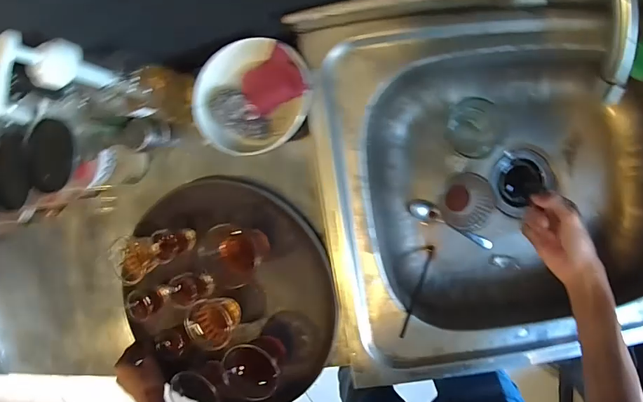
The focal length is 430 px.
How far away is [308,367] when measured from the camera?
566mm

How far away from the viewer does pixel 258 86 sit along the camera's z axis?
534mm

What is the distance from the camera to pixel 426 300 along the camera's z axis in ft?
2.02

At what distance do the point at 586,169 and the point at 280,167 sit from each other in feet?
1.57

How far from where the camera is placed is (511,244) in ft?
2.05

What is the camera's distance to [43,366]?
733 millimetres

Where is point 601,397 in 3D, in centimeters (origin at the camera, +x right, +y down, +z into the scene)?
(28.8, 20.0, 34.3)

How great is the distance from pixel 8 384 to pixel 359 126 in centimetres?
237.8

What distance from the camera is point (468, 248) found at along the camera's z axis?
0.65 m

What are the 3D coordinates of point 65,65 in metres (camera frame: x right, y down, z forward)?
(-0.252, -0.138, 0.351)

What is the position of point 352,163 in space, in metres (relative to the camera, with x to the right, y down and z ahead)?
(0.040, -0.048, 0.555)

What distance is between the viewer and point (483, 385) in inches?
22.05

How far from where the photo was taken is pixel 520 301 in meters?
0.62

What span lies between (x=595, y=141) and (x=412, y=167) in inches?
12.10

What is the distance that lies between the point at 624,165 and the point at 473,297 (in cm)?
33.3

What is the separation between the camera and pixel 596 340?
0.38 metres
